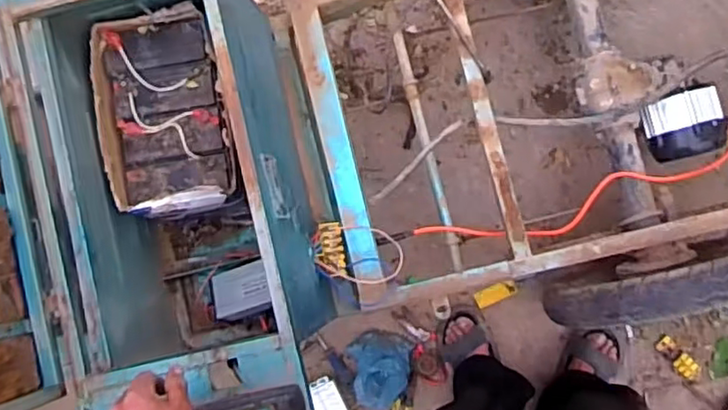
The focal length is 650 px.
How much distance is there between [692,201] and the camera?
142.4cm

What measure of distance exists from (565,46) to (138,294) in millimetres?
1036

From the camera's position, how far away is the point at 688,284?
3.229ft

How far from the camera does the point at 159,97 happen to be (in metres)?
1.12

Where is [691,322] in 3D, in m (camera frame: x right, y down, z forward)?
(0.726, 0.262, 1.400)

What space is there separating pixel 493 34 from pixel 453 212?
0.41 metres

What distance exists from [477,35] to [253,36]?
0.57m

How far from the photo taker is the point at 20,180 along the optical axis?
97.1cm

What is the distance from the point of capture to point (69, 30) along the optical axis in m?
1.09

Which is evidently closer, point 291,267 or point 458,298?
point 291,267

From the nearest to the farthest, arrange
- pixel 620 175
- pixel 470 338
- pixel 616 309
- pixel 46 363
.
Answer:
pixel 46 363 < pixel 616 309 < pixel 620 175 < pixel 470 338

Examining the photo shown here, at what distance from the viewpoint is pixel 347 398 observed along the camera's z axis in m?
1.51

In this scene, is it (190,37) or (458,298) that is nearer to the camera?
(190,37)

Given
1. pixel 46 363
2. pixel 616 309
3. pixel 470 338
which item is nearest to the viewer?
pixel 46 363

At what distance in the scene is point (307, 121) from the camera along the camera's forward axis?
127.3 centimetres

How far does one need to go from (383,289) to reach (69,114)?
0.59m

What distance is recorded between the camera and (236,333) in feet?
4.03

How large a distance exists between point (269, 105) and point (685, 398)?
108.2 cm

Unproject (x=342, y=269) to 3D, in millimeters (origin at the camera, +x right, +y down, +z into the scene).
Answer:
(-38, 116, 1153)

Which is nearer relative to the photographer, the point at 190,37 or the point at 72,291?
the point at 72,291

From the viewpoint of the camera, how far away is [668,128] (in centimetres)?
115.5

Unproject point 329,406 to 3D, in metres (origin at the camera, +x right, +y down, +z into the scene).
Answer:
(-0.075, 0.447, 1.429)

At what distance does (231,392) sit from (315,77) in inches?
22.54
